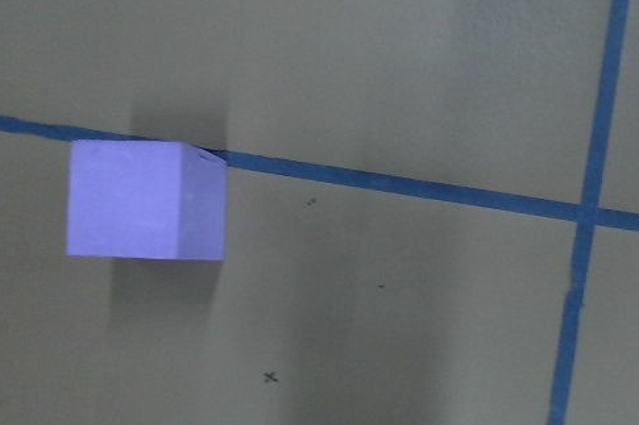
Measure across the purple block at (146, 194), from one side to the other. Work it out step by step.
Real size: about 5.9 cm
Opposite edges: (145, 257), (148, 141)
Apparent size = sqrt((148 - 145)^2 + (257 - 141)^2) = 116 px
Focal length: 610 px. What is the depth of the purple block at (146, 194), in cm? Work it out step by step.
Depth = focal length * real size / apparent size = 610 * 5.9 / 116 = 31.0 cm
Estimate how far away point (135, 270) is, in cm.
36.9
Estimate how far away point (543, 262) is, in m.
0.35
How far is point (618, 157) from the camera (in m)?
0.35
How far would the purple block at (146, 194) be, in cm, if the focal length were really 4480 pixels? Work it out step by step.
Depth = focal length * real size / apparent size = 4480 * 5.9 / 116 = 227.9 cm
